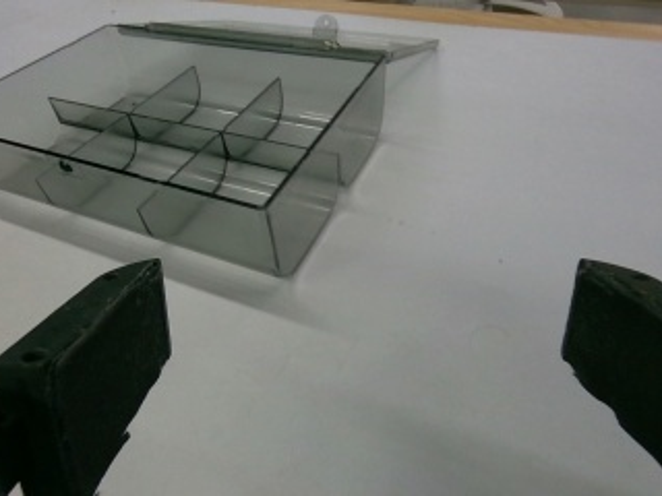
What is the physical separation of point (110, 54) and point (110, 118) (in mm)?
67

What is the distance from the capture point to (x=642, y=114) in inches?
9.89

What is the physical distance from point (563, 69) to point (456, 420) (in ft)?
0.848

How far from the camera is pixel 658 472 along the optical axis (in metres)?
0.124

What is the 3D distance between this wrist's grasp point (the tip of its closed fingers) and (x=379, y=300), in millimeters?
59

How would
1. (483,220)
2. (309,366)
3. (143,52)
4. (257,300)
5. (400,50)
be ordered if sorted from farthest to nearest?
(400,50) > (143,52) > (483,220) > (257,300) > (309,366)

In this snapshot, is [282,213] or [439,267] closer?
[282,213]

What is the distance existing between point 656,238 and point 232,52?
0.229 meters

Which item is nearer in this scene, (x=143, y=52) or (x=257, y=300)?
(x=257, y=300)

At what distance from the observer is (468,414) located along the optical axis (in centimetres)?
13.7

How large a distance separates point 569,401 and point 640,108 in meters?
0.200

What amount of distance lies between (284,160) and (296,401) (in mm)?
112

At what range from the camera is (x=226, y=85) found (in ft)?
0.877

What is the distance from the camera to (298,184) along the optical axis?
16.0 cm

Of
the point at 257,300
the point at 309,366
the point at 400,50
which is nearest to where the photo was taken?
the point at 309,366

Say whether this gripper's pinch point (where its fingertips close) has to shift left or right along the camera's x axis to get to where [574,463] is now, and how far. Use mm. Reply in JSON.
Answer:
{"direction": "right", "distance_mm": 61}

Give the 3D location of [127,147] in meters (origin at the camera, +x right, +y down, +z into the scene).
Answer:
(-0.107, -0.053, 0.234)

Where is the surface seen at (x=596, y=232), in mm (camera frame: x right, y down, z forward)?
(111, -6, 189)

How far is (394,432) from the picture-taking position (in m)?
0.135

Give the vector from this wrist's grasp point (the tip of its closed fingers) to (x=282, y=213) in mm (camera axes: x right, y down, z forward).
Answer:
(-24, -20, 42)

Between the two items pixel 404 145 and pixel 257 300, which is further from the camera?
pixel 404 145

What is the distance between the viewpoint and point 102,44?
0.270 metres

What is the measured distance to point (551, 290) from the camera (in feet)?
0.554

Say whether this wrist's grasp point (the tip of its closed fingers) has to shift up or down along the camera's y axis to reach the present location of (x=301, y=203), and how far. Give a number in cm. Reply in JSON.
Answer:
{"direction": "up", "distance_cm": 2.5}

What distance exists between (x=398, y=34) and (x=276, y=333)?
28.3 cm

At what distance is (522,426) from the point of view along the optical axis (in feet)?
0.439

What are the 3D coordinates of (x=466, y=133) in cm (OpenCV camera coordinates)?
(7.4, -6.3, 24.6)
